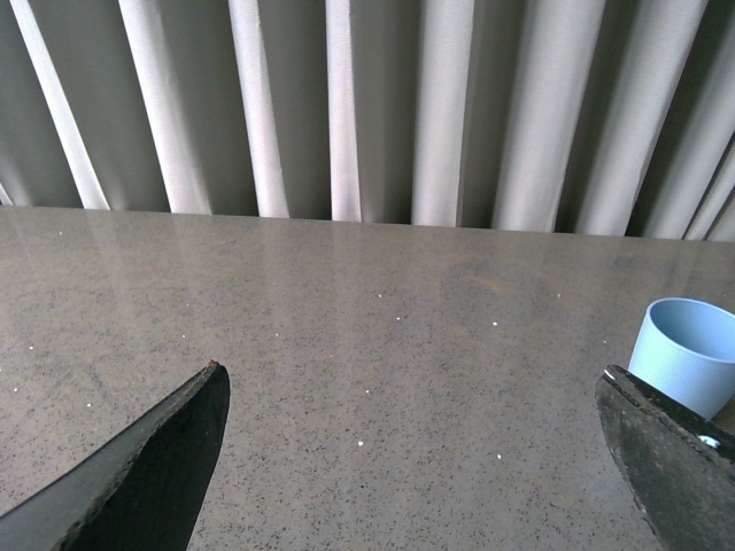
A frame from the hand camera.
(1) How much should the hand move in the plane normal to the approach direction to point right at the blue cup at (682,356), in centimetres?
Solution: right: 22.1, down: 14.2
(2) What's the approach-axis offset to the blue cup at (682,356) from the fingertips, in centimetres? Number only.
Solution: 18.0
